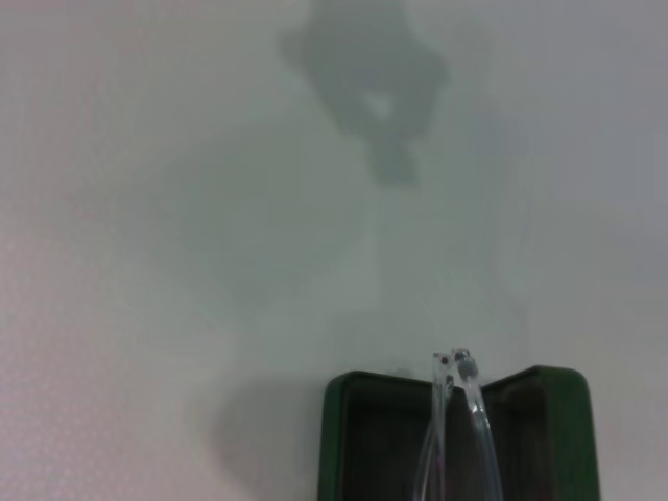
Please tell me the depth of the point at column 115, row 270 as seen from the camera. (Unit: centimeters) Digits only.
24.1
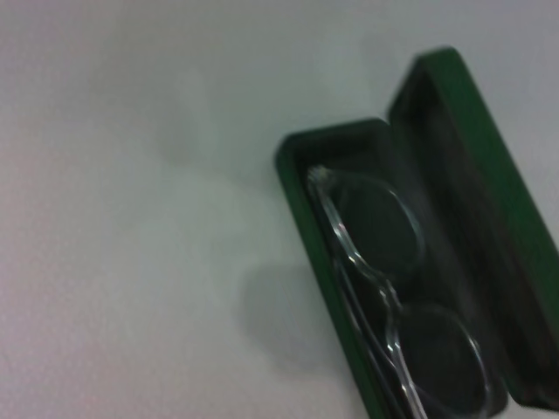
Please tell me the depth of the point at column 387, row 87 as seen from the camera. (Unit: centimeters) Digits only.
31.2
